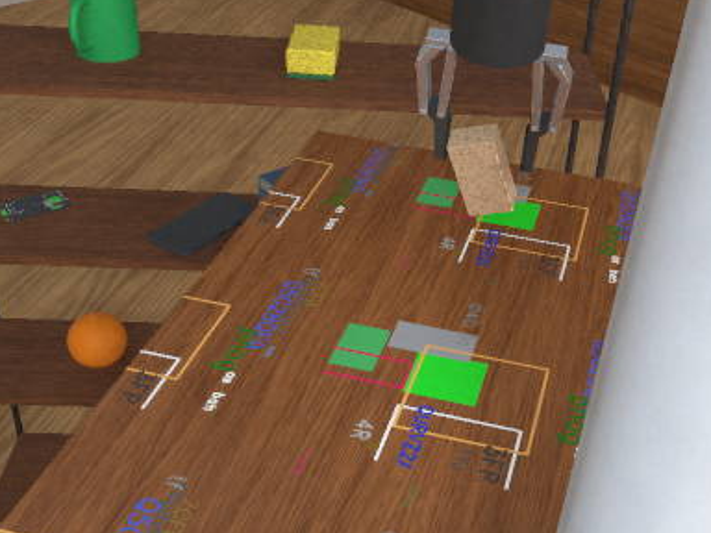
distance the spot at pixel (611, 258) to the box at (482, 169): 19.2 cm.
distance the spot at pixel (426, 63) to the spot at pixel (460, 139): 8.2 cm.
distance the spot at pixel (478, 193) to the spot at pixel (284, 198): 24.7 cm.
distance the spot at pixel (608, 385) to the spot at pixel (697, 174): 9.1 cm.
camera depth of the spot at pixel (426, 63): 82.7 cm.
